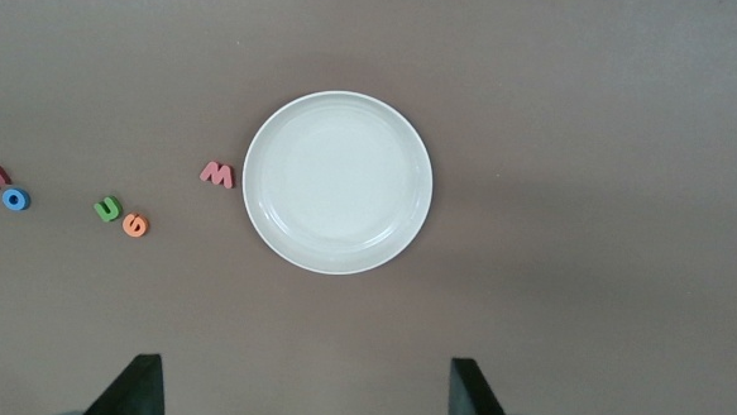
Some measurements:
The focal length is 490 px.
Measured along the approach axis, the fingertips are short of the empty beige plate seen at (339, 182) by 37 cm.
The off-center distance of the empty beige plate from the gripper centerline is 1 cm right.
